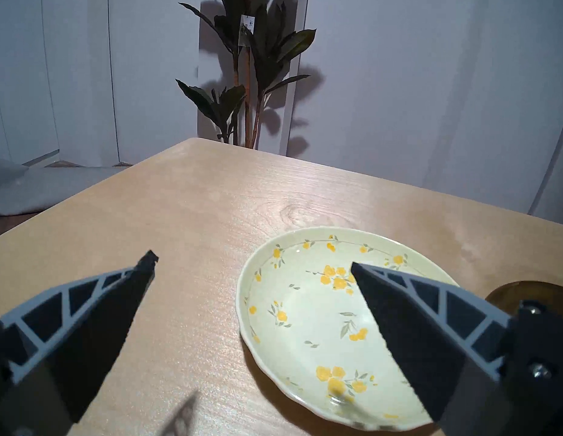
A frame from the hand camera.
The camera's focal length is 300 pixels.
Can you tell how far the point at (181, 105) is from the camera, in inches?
Maybe 69.7 inches.
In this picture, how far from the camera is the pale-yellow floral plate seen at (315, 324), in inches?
It's roughly 9.1 inches from the lens.
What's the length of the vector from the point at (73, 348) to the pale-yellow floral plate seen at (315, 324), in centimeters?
Estimated: 19.1 centimeters.
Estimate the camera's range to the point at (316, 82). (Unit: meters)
Estimated at 1.510 meters.
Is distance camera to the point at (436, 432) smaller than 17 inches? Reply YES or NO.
YES
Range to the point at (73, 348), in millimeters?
Around 63 millimeters.
